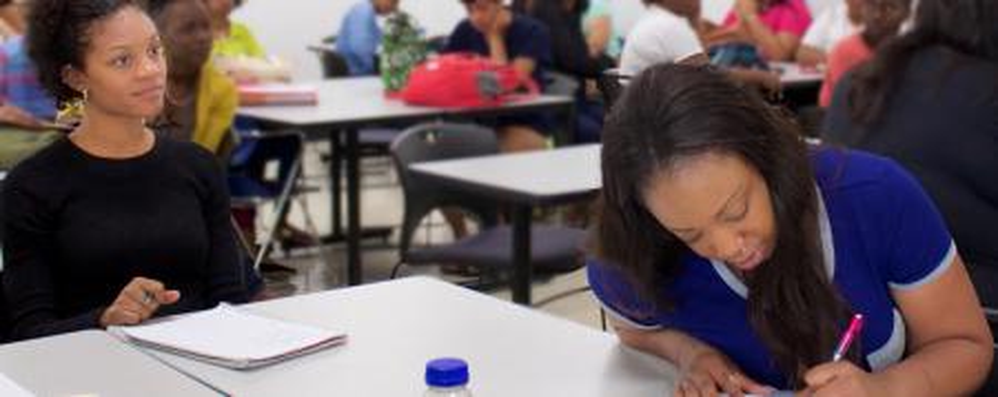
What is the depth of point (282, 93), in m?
4.98
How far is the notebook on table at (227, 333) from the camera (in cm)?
187.4
